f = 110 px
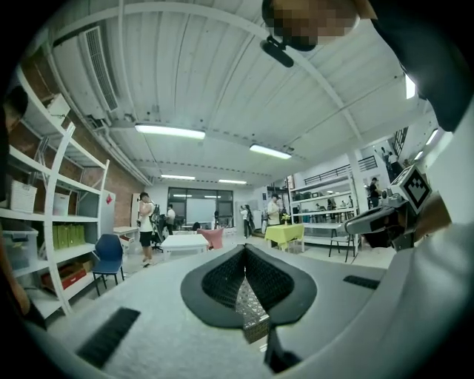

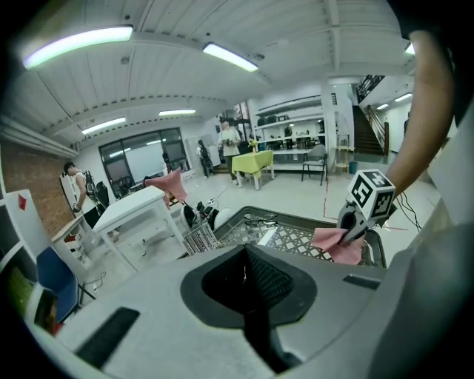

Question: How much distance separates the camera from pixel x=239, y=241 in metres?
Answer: 0.40 meters

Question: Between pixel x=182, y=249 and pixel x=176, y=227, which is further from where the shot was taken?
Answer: pixel x=182, y=249

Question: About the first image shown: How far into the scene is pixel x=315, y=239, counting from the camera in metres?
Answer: 2.80 meters

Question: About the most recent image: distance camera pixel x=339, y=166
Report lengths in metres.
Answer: 2.41 meters

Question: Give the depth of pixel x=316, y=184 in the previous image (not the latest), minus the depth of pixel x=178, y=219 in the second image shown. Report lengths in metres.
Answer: 0.96 meters

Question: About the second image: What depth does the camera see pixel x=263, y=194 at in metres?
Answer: 2.18 meters

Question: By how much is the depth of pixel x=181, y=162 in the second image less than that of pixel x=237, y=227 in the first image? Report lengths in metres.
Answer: 0.87 meters

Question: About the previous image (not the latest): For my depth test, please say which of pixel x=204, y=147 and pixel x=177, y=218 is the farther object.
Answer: pixel x=177, y=218

